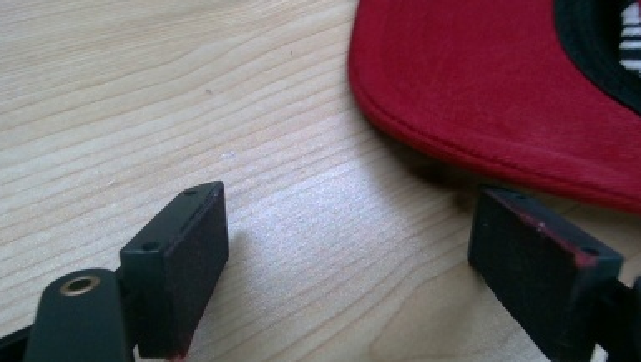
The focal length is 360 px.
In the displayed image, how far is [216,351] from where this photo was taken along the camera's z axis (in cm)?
9.1

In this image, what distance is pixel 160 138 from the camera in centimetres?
12.4

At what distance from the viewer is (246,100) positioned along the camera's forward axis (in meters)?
0.134

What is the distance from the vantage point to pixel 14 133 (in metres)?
0.125

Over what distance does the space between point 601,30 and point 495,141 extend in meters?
0.084

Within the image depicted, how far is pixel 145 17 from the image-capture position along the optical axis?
156mm

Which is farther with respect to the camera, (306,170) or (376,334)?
(306,170)

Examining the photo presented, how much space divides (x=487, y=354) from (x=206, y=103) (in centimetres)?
12.0

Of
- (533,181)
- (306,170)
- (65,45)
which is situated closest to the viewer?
(533,181)

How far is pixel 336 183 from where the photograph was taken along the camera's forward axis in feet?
0.382

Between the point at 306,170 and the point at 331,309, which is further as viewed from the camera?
the point at 306,170

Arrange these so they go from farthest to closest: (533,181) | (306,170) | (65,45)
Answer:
1. (65,45)
2. (306,170)
3. (533,181)

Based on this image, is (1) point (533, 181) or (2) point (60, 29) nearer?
(1) point (533, 181)

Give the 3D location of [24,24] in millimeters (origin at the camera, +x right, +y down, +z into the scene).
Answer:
(-128, -68, 154)

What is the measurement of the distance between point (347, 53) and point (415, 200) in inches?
2.64

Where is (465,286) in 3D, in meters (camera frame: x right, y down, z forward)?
(0.041, 0.030, 0.101)

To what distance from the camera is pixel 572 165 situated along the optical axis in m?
0.093

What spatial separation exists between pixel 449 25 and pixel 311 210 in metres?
0.095

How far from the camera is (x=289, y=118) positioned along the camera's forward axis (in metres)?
0.129

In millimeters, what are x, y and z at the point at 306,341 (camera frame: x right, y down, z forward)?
(-4, 42, 93)

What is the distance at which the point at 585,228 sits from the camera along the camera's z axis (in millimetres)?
97

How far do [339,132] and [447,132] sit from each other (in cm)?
3.9
